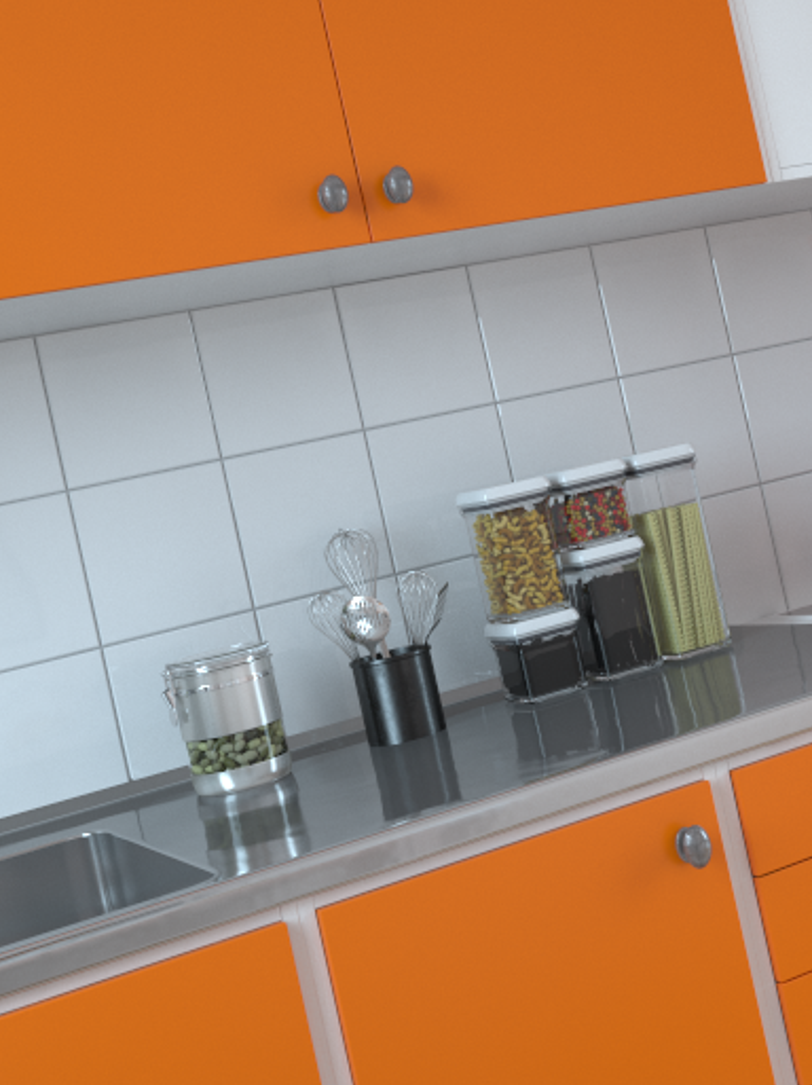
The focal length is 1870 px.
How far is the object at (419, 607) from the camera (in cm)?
214.6
